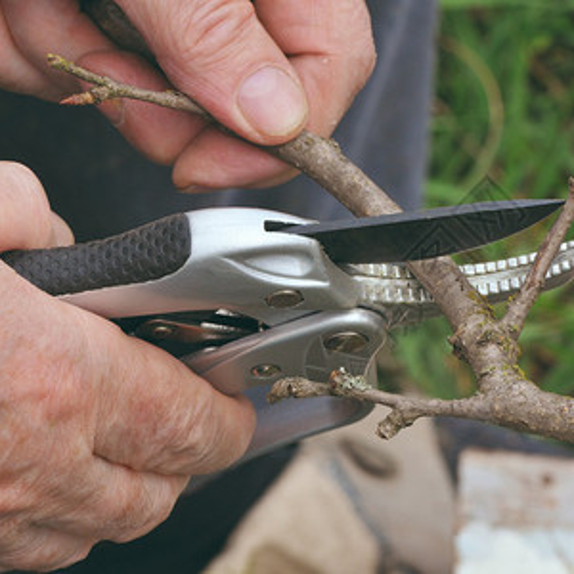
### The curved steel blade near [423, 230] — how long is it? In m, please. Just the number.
0.077

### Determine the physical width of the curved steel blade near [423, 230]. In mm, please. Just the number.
12

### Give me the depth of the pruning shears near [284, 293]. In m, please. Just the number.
0.391

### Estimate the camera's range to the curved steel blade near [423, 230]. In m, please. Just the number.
0.382

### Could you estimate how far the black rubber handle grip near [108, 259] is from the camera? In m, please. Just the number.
0.390

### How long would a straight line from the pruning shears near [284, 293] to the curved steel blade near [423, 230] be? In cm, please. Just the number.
4.1

